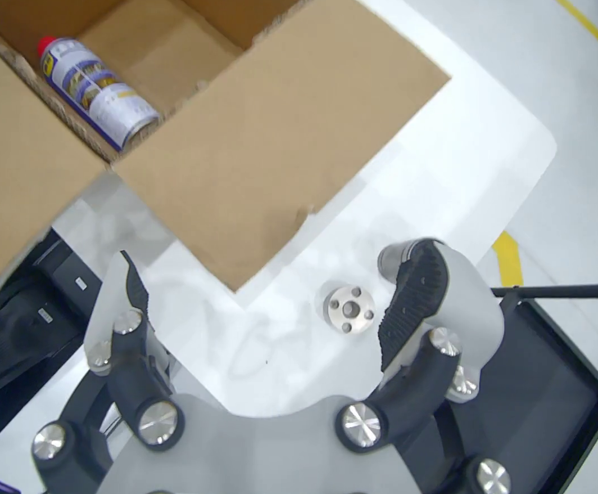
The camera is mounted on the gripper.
- The small metal flange disc at [349, 309] is how far from the camera?
- Maybe 13.0 inches.
- How far away does the spot at [15, 121] sit from the point where this was shot?
- The camera is 6.0 inches from the spot at [15, 121].
- Please tell me the depth of the spot at [401, 164] as seen from the camera.
- Close to 14.5 inches.
- Hey, which is nearer the camera, the spot at [8, 324] or the spot at [177, 268]?
- The spot at [177, 268], it seems.
- How far off is the red cap at [45, 43] from whoever took this picture?
- About 10.2 inches.
- What's the distance to the spot at [238, 310] from the camera position?
- Its depth is about 12.7 inches.
